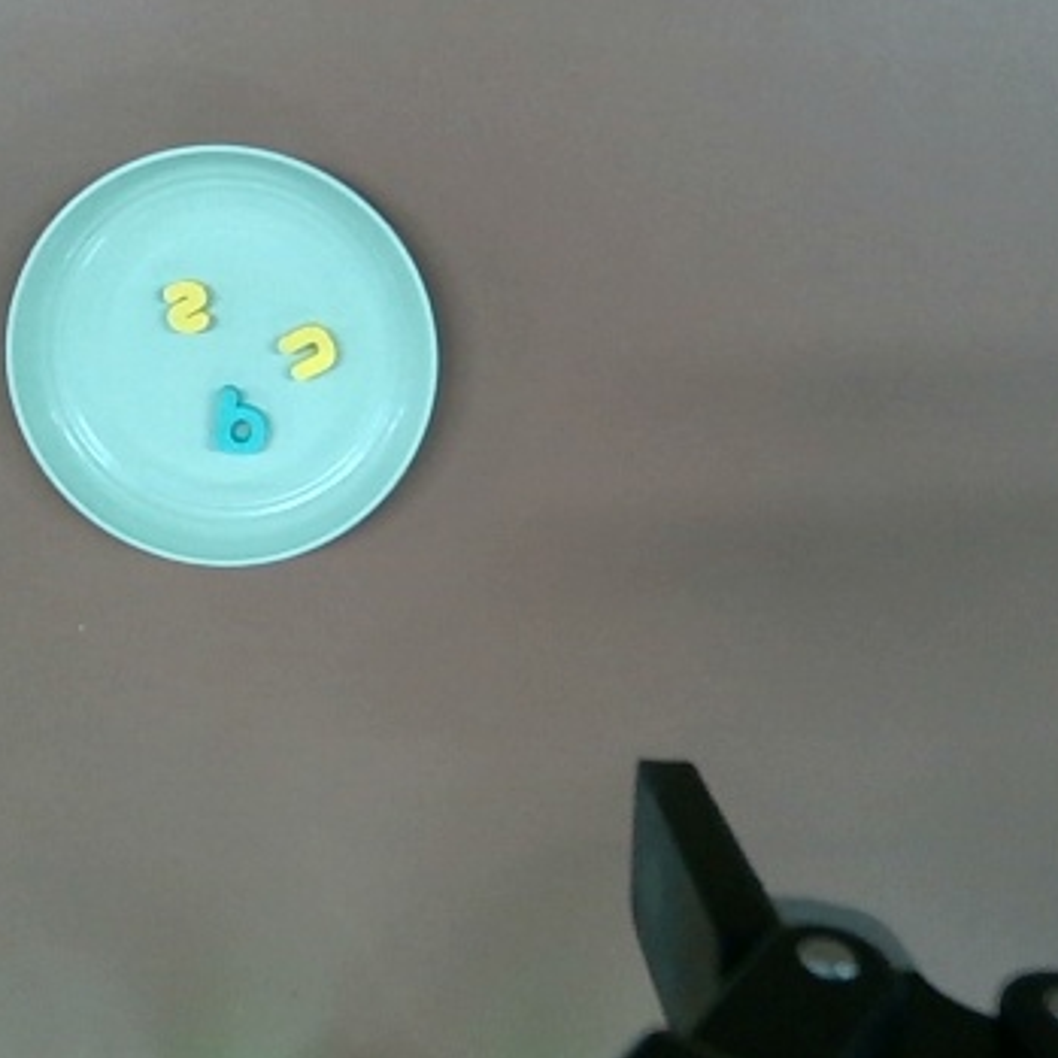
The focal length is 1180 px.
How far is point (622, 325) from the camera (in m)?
0.56
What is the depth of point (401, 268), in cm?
53.4
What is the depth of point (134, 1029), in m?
0.65
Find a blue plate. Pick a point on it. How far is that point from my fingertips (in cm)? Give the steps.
Where the fingertips would meet: pixel (300, 786), depth: about 16.4 cm
Blue plate: pixel (165, 407), depth: about 56.2 cm
Ahead = object depth - fingertip depth = 56.2 - 16.4 = 39.8 cm
Right of the fingertips: about -9.1 cm
Down from the fingertips: about -3.7 cm
Straight-line distance = sqrt(ahead^2 + right^2 + down^2) = sqrt(39.8^2 + (-9.1)^2 + (-3.7)^2) = 41.0 cm
